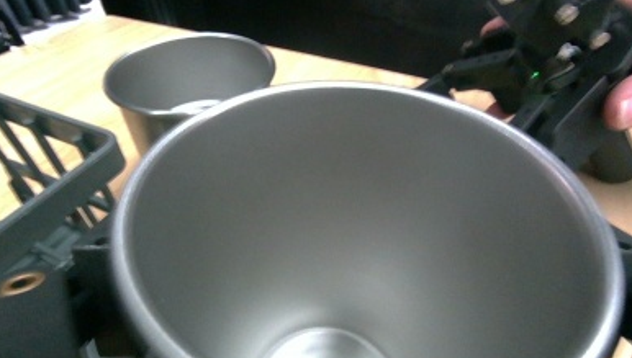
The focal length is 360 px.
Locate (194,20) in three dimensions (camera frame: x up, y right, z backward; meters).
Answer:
(0.591, -0.454, -1.299)

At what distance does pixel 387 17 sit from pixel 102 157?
1.079 metres

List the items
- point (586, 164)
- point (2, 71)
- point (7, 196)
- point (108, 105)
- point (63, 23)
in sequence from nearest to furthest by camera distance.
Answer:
point (7, 196) → point (586, 164) → point (108, 105) → point (2, 71) → point (63, 23)

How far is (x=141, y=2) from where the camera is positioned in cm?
111.4

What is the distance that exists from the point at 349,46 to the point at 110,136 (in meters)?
1.131

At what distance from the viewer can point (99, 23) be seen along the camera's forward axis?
1.319 feet

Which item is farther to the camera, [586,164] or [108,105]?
[108,105]

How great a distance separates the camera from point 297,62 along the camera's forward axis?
0.345m

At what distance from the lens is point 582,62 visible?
16.9cm

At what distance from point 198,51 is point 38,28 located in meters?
2.127

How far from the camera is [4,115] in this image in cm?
11.3

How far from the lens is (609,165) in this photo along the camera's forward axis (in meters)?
0.231

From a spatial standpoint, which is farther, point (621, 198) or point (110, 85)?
point (621, 198)

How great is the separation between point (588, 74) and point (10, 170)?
257 mm

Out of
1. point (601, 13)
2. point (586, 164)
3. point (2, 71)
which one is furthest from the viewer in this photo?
point (2, 71)

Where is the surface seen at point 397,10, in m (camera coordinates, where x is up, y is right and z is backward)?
(0.477, 0.229, -1.007)

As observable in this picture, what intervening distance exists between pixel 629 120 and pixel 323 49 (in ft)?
3.644

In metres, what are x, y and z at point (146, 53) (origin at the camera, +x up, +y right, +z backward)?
(0.065, -0.087, -0.178)

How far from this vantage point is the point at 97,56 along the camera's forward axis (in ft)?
1.137

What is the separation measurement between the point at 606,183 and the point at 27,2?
7.325 feet

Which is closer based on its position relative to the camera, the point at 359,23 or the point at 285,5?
the point at 359,23

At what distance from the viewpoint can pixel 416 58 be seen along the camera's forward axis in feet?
3.479

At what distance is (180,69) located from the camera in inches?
7.58
